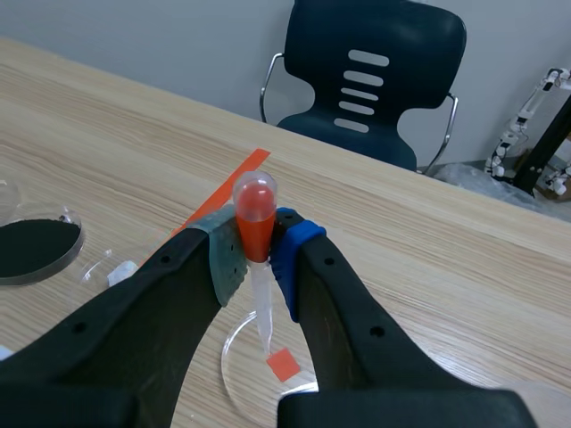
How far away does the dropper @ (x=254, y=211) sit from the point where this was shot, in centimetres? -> 9.9
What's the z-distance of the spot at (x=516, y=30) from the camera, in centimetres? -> 112.4
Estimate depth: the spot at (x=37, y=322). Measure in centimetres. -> 26.4
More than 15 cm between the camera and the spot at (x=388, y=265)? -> yes
